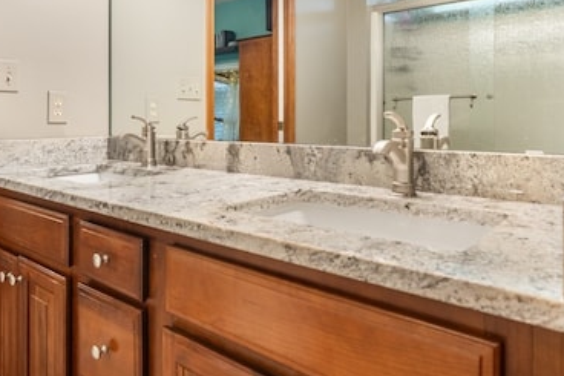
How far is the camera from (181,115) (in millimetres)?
1799

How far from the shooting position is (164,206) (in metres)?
0.93

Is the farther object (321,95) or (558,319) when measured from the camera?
(321,95)

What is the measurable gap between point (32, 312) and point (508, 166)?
1.23m

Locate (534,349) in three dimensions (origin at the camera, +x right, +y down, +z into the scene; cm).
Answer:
(25, 16, 55)

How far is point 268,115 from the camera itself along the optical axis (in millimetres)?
1533

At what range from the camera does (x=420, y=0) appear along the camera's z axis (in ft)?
4.00

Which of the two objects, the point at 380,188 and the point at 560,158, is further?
the point at 380,188

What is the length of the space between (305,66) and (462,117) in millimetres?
473

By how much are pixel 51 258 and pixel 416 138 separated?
959 millimetres

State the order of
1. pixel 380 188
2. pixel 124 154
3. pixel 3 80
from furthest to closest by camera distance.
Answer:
pixel 124 154, pixel 3 80, pixel 380 188

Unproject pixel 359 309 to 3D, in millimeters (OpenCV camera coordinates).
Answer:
(94, 151, 648)

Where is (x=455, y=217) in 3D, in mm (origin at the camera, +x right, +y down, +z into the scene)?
(344, 54, 1039)

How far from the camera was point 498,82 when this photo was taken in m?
1.15

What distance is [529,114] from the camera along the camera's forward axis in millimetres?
1118

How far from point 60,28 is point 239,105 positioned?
2.50ft

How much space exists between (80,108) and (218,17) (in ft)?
2.13

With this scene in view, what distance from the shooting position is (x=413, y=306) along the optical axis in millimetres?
620

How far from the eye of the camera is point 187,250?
2.82 feet

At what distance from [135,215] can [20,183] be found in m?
0.54

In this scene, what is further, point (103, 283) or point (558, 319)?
point (103, 283)

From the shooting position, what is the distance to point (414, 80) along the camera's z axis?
1.25 m

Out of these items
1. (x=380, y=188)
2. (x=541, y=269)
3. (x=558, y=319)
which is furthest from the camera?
(x=380, y=188)
